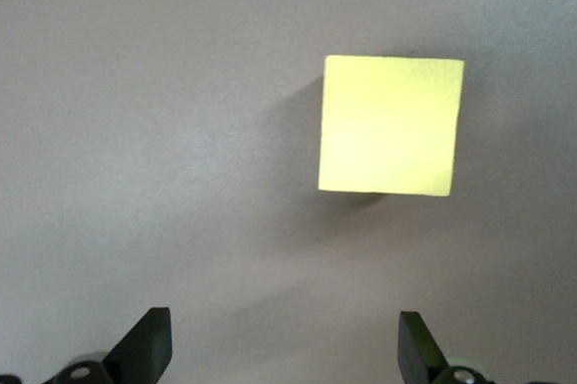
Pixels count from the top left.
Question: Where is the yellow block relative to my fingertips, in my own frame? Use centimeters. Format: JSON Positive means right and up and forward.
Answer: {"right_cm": 4.6, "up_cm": 9.5, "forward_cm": 1.6}

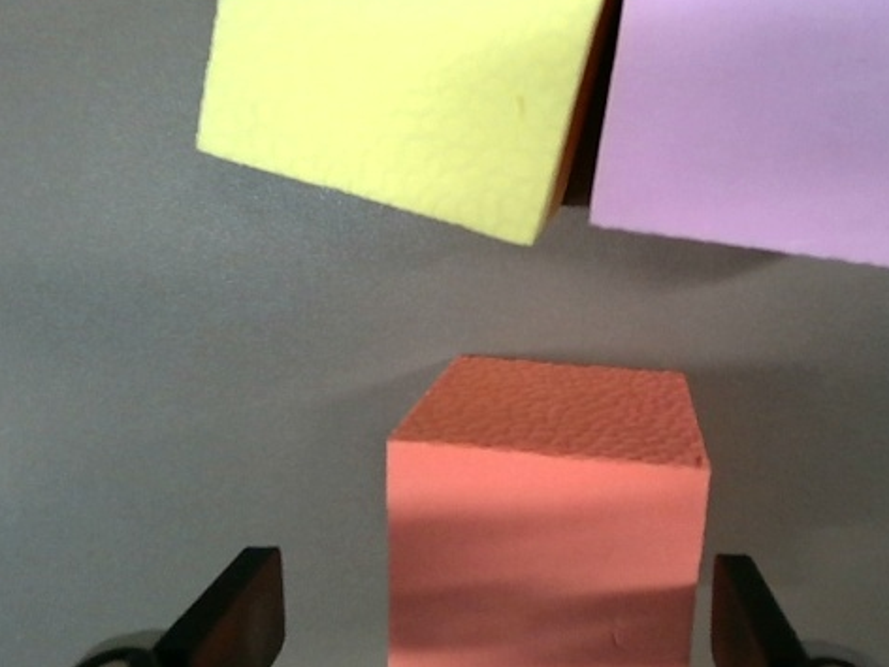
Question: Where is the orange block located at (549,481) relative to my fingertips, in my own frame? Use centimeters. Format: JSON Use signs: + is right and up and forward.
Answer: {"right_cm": 1.1, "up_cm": 3.5, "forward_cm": -2.9}

